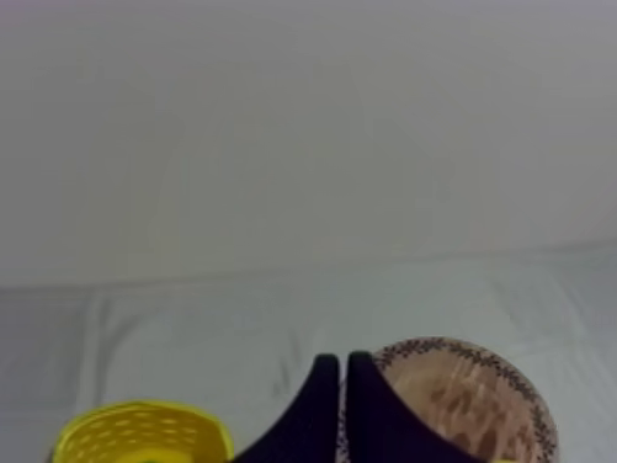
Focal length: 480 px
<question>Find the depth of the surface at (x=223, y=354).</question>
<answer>64.9 cm</answer>
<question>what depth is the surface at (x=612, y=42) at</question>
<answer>54.1 cm</answer>
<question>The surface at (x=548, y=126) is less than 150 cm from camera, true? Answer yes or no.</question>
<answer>yes</answer>
